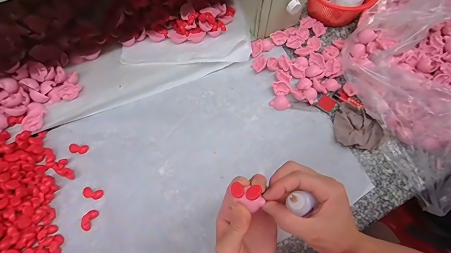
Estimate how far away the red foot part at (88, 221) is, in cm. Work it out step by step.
Opposite edges: (96, 209), (83, 230)
Real size ≈ 3.8 cm
Size in pixels = √((96 − 83)² + (230 − 209)²) = 25 px
Focal length ≈ 250 px
Distance from the camera = focal length × real size / size in pixels = 250 × 3.8 / 25 = 38.0 cm
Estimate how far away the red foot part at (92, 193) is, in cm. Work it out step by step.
Opposite edges: (82, 191), (103, 195)
Real size ≈ 3.4 cm
Size in pixels = √((103 − 82)² + (195 − 191)²) = 21 px
Distance from the camera = focal length × real size / size in pixels = 250 × 3.4 / 21 = 40.5 cm
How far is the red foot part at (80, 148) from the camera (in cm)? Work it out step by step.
Opposite edges: (68, 147), (88, 150)
Real size ≈ 3.5 cm
Size in pixels = √((88 − 68)² + (150 − 147)²) = 20 px
Distance from the camera = focal length × real size / size in pixels = 250 × 3.5 / 20 = 43.8 cm
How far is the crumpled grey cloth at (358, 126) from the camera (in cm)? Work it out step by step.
Opposite edges: (334, 116), (383, 136)
Real size ≈ 9.6 cm
Size in pixels = √((383 − 334)² + (136 − 116)²) = 53 px
Distance from the camera = focal length × real size / size in pixels = 250 × 9.6 / 53 = 45.3 cm
